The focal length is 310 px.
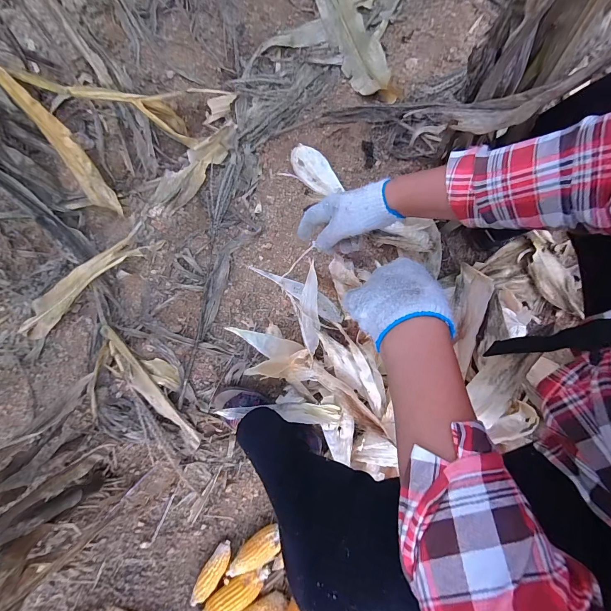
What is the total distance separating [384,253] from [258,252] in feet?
0.937

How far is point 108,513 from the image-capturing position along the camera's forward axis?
1.952 feet

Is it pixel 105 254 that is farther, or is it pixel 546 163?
pixel 105 254

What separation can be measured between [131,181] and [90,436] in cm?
59.8

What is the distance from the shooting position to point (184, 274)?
2.380 ft

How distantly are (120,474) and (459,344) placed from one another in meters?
0.716

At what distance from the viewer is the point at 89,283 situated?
74.5 centimetres

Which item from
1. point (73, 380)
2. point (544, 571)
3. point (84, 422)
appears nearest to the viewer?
point (544, 571)

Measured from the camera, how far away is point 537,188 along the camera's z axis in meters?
0.292

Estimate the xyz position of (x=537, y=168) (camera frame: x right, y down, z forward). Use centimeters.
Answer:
(21.2, -12.6, 28.7)

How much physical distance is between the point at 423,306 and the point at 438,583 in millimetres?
182

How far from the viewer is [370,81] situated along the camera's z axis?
0.779 m

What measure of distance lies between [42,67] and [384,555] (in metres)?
1.177

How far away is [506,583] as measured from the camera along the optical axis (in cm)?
16.6

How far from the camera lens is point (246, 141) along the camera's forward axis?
825mm

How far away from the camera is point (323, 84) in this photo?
85.6 cm

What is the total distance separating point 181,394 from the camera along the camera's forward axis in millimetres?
646

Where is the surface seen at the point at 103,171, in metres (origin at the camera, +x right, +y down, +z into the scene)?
(-0.506, -0.337, 0.788)

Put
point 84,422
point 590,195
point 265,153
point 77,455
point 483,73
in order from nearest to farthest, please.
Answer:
point 590,195, point 483,73, point 77,455, point 84,422, point 265,153

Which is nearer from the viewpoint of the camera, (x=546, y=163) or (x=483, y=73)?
(x=546, y=163)

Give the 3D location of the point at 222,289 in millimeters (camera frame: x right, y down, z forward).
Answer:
(-185, -35, 700)

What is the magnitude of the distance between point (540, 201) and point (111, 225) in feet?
2.934

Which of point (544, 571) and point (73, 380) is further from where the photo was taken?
point (73, 380)
